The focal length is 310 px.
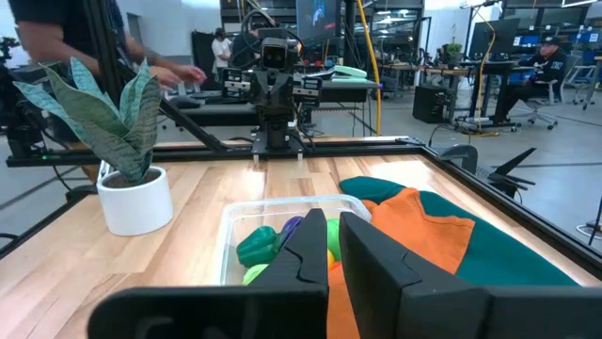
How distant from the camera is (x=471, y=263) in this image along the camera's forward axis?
14.48 inches

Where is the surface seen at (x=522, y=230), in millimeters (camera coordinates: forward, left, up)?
(443, -330, -85)

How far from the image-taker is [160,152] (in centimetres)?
77.2

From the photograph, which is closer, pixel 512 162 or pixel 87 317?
pixel 87 317

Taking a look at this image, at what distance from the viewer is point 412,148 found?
0.792 metres

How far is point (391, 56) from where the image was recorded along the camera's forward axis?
5.143m

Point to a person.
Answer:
(76, 30)

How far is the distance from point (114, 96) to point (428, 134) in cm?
433.3

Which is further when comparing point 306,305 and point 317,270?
point 317,270

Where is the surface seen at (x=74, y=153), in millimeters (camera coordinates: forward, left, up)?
(738, 545, 45)

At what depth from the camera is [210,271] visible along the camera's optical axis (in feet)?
1.209

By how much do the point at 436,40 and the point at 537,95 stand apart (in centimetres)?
167.2

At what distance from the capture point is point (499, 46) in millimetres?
4170

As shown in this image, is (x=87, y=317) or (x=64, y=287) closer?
(x=87, y=317)

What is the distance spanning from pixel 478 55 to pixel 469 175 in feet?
15.520

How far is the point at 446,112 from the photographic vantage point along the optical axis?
4929mm

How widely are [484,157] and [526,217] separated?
3521 mm

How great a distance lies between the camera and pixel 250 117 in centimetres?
104.9
